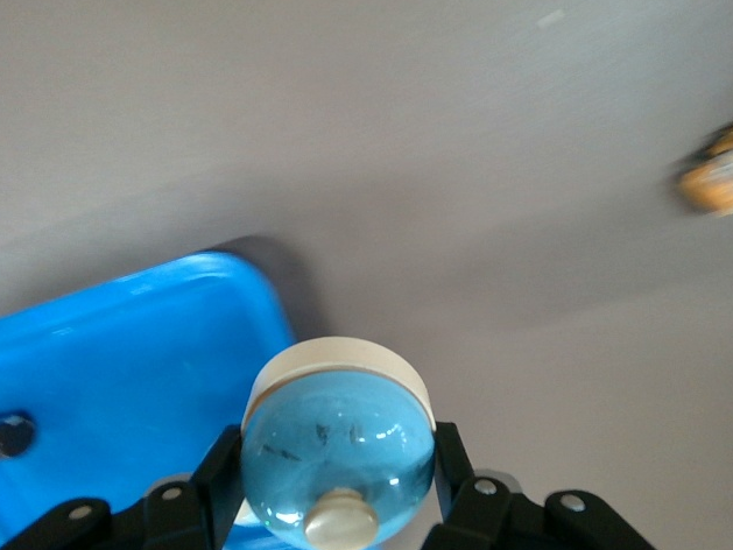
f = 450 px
which nearer the spot at column 600, row 84 or the spot at column 46, row 330 ... the spot at column 600, row 84
the spot at column 64, row 211 z-depth ... 0.287 metres
camera-to-spot at column 218, row 180 distance ... 0.272 metres
camera range to the spot at column 380, row 273 ... 0.279 metres
the spot at column 112, row 253 depth from viewpoint ... 0.292 metres
